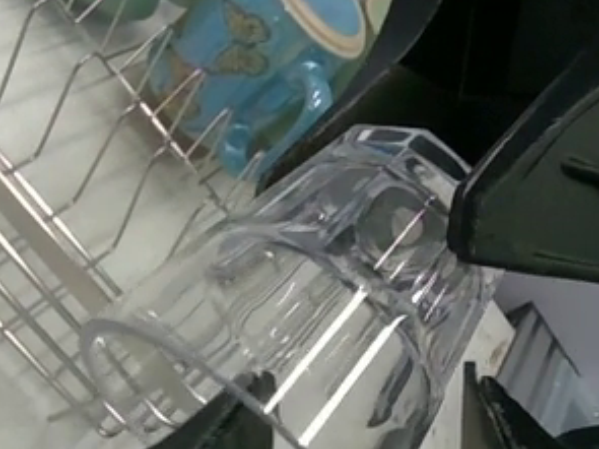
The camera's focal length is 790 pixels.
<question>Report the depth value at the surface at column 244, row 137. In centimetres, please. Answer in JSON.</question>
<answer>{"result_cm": 50}</answer>
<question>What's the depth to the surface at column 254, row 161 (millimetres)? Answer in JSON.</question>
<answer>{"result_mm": 498}</answer>
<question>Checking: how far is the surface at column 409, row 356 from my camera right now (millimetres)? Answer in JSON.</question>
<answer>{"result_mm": 132}</answer>
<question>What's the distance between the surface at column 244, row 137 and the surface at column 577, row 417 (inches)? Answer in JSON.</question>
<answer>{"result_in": 19}</answer>
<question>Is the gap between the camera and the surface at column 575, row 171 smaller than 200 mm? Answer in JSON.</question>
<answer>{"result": true}</answer>
